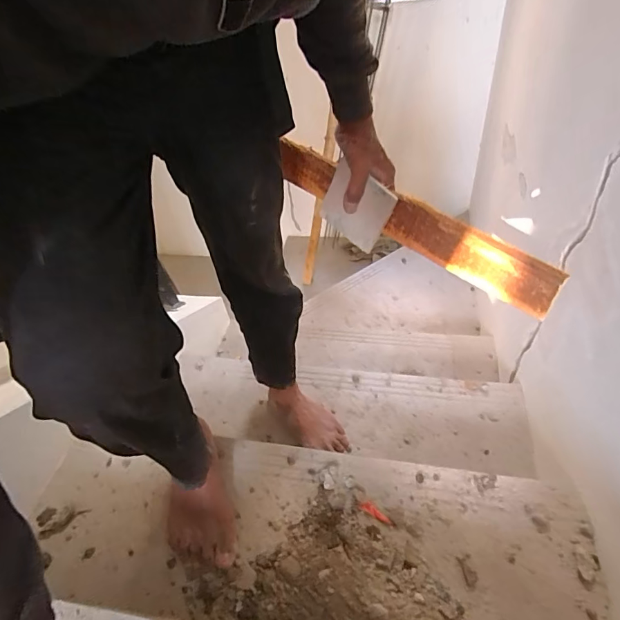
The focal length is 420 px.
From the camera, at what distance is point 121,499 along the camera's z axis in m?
0.687

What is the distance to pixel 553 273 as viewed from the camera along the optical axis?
458 millimetres

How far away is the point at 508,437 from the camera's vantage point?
0.841 metres

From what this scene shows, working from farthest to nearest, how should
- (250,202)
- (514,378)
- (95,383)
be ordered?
(514,378) → (250,202) → (95,383)

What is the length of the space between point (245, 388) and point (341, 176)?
1.941 feet

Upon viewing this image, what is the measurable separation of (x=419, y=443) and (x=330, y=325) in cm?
71.1

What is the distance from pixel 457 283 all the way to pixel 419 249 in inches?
45.02

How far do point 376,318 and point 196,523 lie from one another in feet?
3.482

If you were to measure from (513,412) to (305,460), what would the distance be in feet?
1.560

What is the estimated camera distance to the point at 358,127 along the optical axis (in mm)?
544

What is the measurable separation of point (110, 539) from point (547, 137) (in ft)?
3.510

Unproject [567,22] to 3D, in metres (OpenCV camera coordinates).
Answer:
(0.476, -0.530, 0.763)

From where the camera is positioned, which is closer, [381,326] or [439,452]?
[439,452]

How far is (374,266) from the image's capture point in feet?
5.800

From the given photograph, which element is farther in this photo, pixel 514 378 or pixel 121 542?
pixel 514 378

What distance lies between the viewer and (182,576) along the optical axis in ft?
1.972

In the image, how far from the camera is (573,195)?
27.61 inches

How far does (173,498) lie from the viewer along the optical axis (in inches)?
25.86

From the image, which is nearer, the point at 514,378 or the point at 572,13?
the point at 572,13

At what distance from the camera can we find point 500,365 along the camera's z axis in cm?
114.2

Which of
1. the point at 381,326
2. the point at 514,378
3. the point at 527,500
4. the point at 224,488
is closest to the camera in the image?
the point at 527,500

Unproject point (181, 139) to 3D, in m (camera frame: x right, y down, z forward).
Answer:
(-0.134, -0.178, 0.443)

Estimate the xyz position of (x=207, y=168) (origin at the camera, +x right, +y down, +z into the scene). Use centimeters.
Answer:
(-11.6, -16.2, 48.3)
